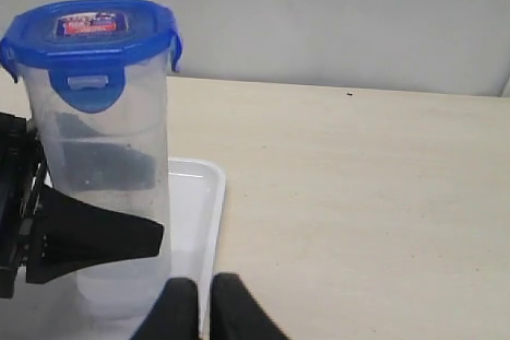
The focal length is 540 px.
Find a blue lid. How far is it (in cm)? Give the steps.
Pixel: (80, 36)
Endpoints: (0, 60), (180, 51)
Span in the image = sqrt((180 - 0)^2 + (60 - 51)^2) = 180 px
Physical span: about 8.7 cm
Depth = focal length * physical span / span in the image = 540 * 8.7 / 180 = 26.1 cm
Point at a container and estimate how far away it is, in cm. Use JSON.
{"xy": [92, 58], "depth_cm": 24.2}
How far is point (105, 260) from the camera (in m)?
0.295
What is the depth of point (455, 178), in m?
0.506
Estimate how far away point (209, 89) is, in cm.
67.3
